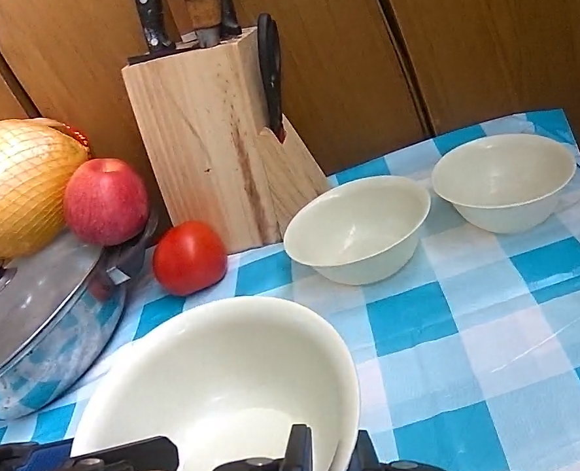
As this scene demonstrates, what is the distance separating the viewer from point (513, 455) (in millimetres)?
211

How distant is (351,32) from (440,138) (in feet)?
0.488

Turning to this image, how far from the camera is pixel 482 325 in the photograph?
29.1 cm

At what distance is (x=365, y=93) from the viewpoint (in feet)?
1.629

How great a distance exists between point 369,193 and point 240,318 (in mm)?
247

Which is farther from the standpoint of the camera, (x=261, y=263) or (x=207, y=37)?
(x=261, y=263)

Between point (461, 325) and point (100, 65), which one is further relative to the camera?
point (100, 65)

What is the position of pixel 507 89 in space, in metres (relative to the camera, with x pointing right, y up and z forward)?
(0.230, 0.168, 0.481)

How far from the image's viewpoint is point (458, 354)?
280 mm

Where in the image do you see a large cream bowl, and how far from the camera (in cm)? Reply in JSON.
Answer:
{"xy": [220, 390], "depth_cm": 18.9}

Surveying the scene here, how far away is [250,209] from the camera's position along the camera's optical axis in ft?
1.521

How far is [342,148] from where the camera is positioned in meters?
0.529

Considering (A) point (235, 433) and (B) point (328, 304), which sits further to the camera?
(B) point (328, 304)

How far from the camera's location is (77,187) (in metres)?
0.413

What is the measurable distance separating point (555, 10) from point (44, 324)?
57.8 centimetres

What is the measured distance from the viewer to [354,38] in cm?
46.4

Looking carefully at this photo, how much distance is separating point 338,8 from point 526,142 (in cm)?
22.0

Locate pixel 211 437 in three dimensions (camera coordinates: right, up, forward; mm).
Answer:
(-32, -79, 181)
